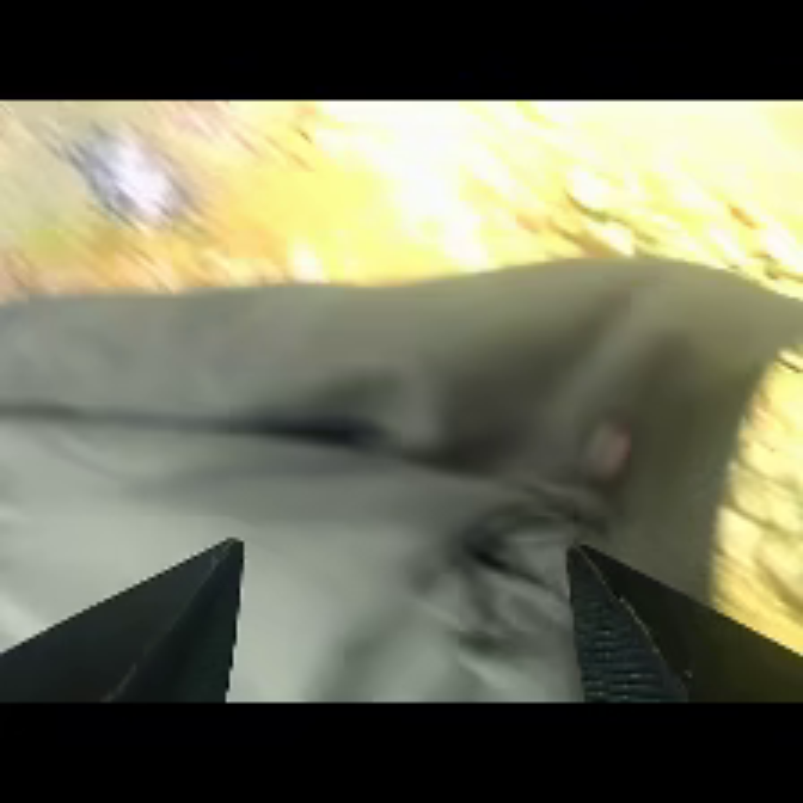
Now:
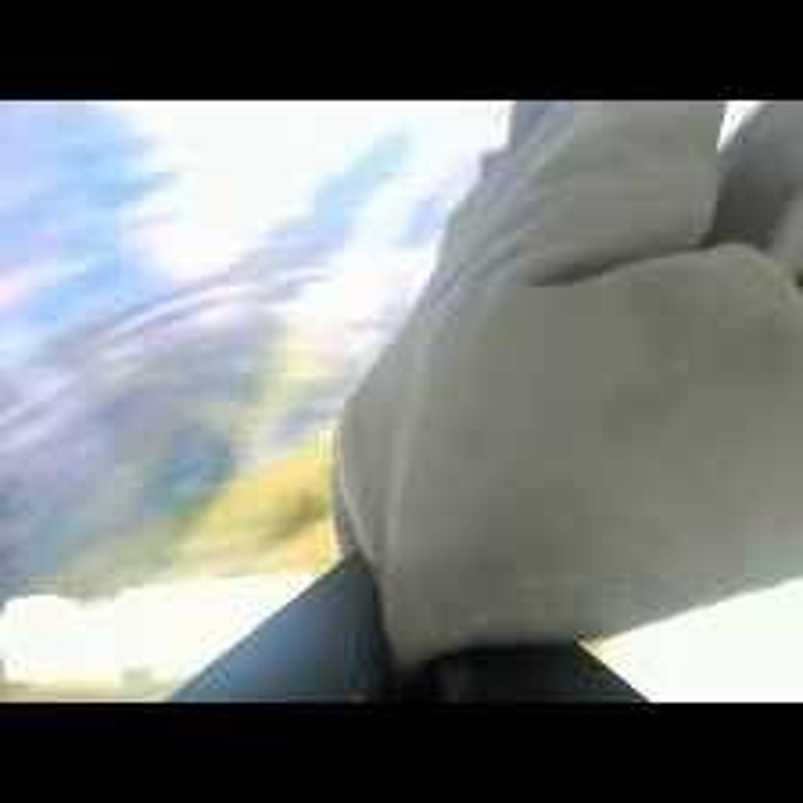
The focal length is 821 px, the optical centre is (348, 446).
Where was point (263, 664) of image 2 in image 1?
on the gripper
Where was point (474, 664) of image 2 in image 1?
on the gripper
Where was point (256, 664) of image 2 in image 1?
on the gripper
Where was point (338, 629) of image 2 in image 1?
on the gripper
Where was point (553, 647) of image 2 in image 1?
on the gripper
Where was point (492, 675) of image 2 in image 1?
on the gripper
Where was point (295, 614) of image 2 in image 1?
on the gripper
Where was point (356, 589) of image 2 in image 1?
on the gripper
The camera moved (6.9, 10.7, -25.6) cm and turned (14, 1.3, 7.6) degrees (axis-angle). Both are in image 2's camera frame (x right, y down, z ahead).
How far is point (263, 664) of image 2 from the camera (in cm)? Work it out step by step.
In image 1: it moves with the camera, so can't triangulate
Depth ≈ 10.8 cm
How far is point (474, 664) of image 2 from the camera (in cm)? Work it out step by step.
In image 1: it moves with the camera, so can't triangulate
Depth ≈ 11.7 cm
